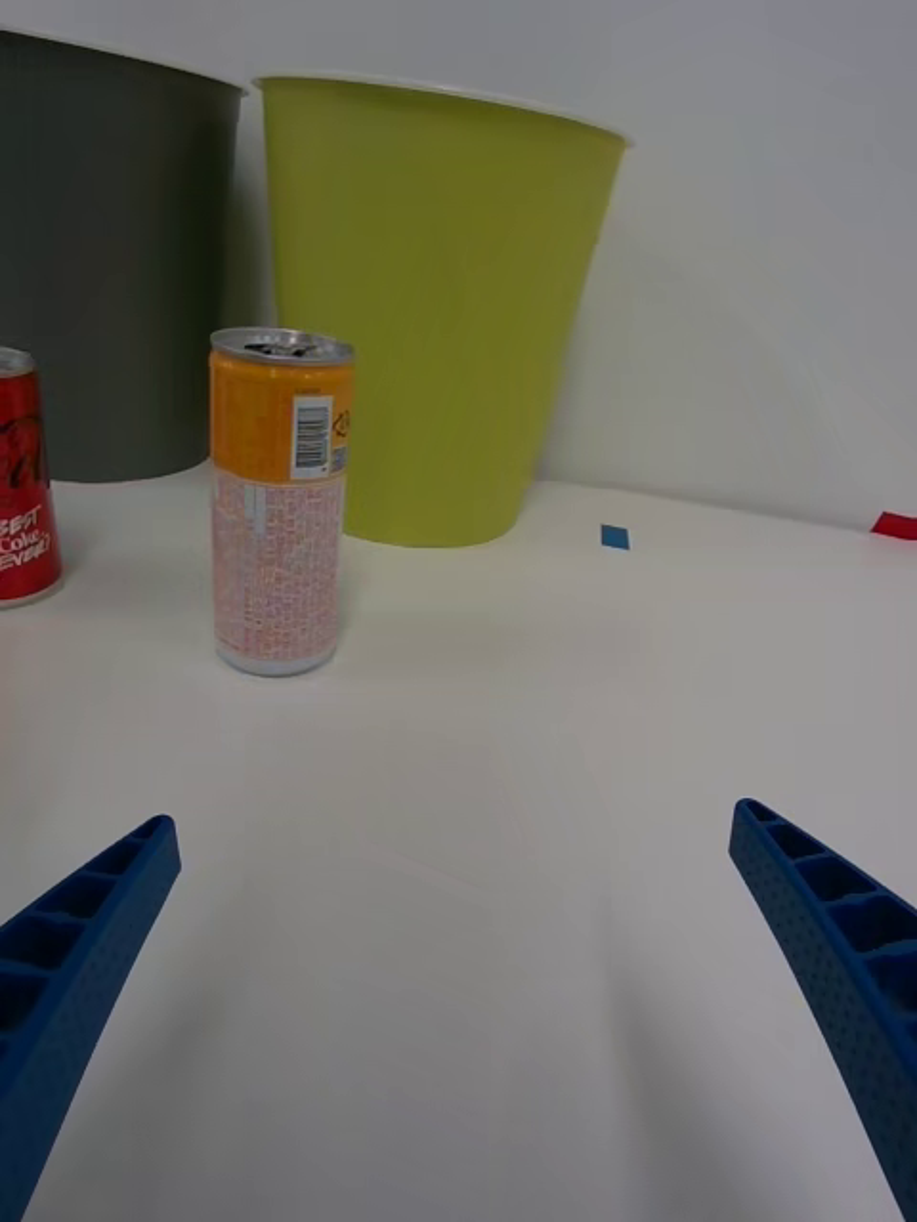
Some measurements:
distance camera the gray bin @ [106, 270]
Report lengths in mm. 410 mm, roughly.
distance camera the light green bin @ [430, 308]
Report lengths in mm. 379 mm, roughly.
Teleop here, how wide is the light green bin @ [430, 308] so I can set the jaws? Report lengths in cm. About 17.1 cm, judging by the image.
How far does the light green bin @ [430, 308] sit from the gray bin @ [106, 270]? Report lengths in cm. roughly 18.6 cm
